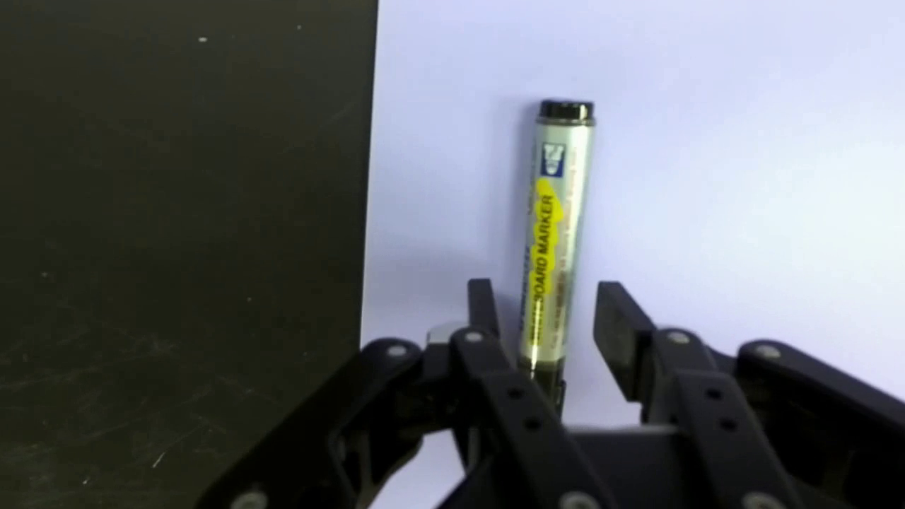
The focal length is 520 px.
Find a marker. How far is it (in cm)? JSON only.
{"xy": [563, 138], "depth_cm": 16.3}
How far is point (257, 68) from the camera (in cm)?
15.9
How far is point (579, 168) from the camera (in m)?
0.168
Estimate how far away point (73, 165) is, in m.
0.163
